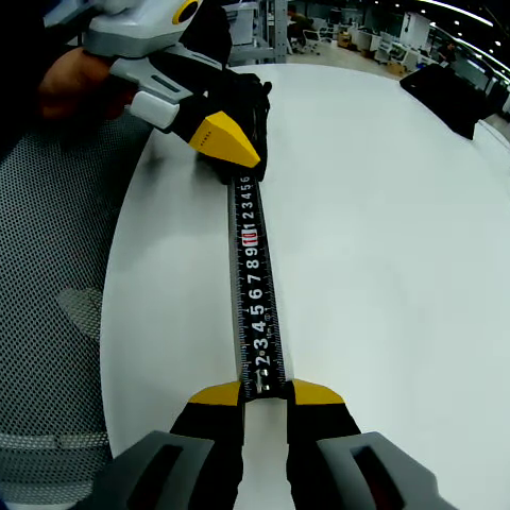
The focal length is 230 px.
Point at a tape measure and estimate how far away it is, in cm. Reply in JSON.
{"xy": [262, 374], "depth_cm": 10.8}
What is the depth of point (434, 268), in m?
0.146
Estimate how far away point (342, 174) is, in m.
0.179
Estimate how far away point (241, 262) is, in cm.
14.1
